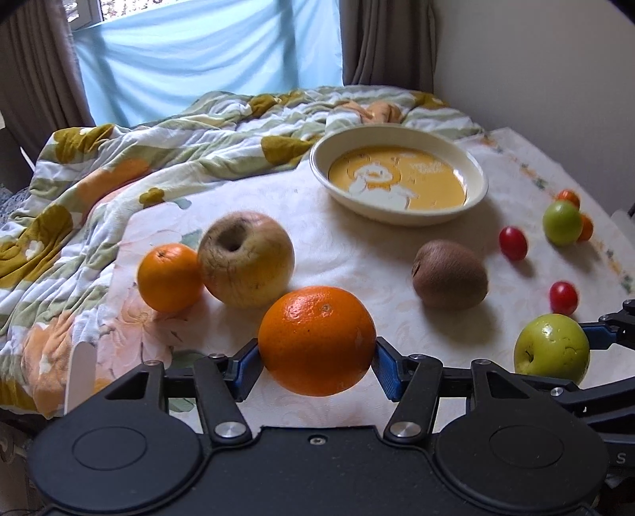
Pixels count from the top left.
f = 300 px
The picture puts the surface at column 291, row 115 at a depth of 91.4 centimeters.
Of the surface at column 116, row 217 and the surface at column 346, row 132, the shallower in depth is the surface at column 346, row 132.
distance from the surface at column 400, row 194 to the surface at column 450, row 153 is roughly 10.6 centimeters
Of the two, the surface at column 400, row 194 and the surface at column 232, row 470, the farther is the surface at column 400, row 194.
